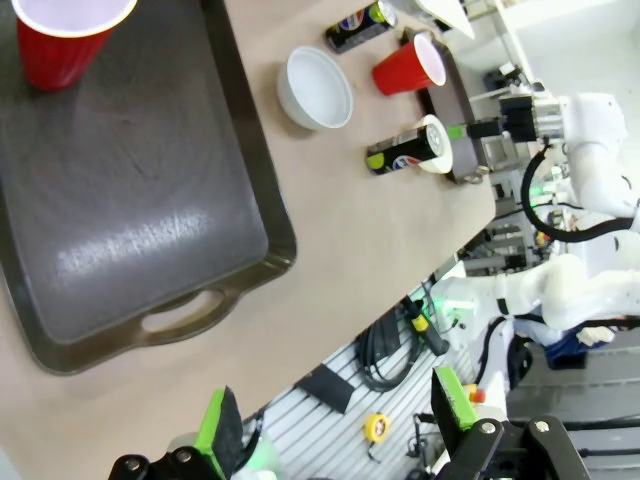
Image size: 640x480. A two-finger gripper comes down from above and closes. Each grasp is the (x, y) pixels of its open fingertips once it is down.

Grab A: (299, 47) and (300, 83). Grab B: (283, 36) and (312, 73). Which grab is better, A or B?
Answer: A

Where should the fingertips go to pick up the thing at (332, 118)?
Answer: [[267, 49], [299, 87]]

